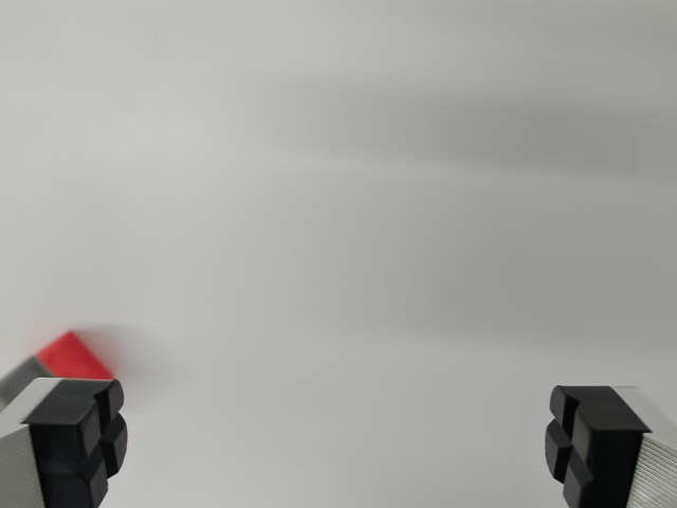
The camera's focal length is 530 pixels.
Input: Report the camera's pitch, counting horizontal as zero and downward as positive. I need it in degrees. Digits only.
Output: 75
